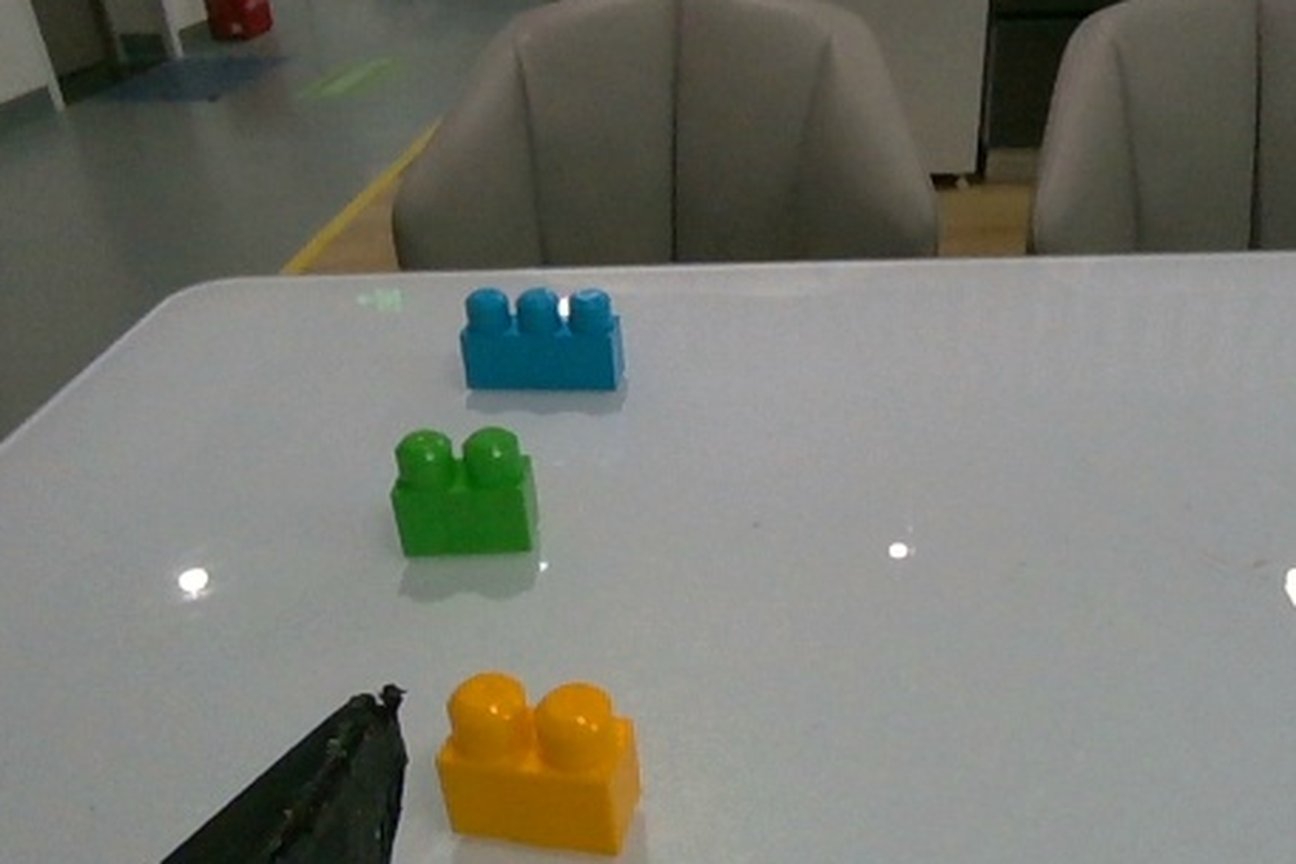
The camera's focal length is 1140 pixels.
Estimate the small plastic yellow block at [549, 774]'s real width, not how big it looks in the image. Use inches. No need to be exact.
about 3 inches
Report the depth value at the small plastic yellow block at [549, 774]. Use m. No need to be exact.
about 0.38 metres
